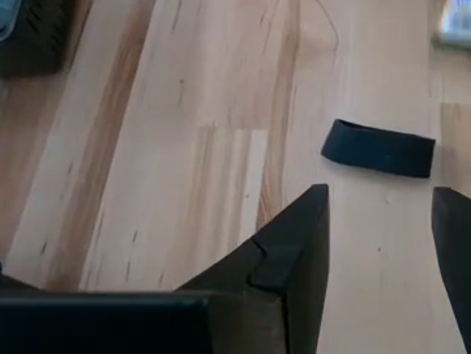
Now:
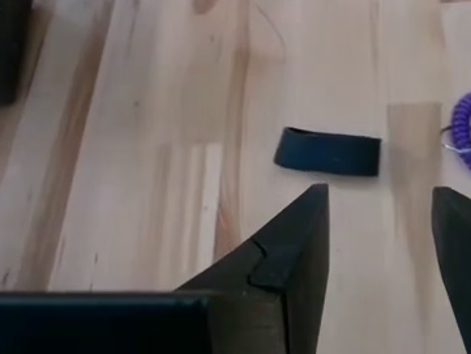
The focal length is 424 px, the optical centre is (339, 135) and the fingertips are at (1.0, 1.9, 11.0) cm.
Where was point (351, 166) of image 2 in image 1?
[402, 165]
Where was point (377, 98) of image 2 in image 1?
[431, 96]
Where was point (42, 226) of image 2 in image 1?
[81, 201]
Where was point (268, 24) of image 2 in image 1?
[320, 9]
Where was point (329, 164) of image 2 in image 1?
[379, 162]
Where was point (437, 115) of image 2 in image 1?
out of view
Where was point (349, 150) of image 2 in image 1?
[400, 149]
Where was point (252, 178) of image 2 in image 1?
[296, 169]
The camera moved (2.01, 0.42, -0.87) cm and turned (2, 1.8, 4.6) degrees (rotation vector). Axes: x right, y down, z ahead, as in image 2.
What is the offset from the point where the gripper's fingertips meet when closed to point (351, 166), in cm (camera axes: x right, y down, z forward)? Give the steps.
Same point in image 1: (402, 165)
Lens distortion: small
With the camera's turn undone = (402, 165) rotated by (-2, -1.8, -4.6) degrees = (391, 175)
Shift in x = 391 - 351 = 40 px
Pixels from centre = 391 - 339 = 52 px
Depth = (focal length · move right - pixels from centre · move ahead) / shift = (424 · 2.01 - 52 · (-0.87)) / 40 = (852.24 - (-45.24)) / 40 = 897.48 / 40 = 22.4 cm
Right of the camera = (x - centre x) · depth / focal length = (351 - 339) · 22.4 / 424 = 0.6 cm
Down from the camera = (y - centre y) · depth / focal length = (166 - 135) · 22.4 / 424 = 1.6 cm
From the fingertips = (right, down, depth) - fingertips = (0.6, 1.6, 22.4) - (1.0, 1.9, 11.0) = (-0.4, -0.3, 11.4) cm
Between the fingers? no
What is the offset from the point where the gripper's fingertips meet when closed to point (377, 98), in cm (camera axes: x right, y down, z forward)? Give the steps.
Same point in image 1: (431, 96)
Lens distortion: small
With the camera's turn undone = (431, 96) rotated by (-2, -1.8, -4.6) degrees = (414, 104)
Shift in x = 414 - 377 = 37 px
Pixels from centre = 414 - 339 = 75 px
Depth = (focal length · move right - pixels from centre · move ahead) / shift = (424 · 2.01 - 75 · (-0.87)) / 37 = (852.24 - (-65.25)) / 37 = 917.49 / 37 = 24.8 cm
Right of the camera = (x - centre x) · depth / focal length = (377 - 339) · 24.8 / 424 = 2.2 cm
Down from the camera = (y - centre y) · depth / focal length = (98 - 135) · 24.8 / 424 = -2.2 cm
From the fingertips = (right, down, depth) - fingertips = (2.2, -2.2, 24.8) - (1.0, 1.9, 11.0) = (1.2, -4.1, 13.8) cm
Between the fingers? no
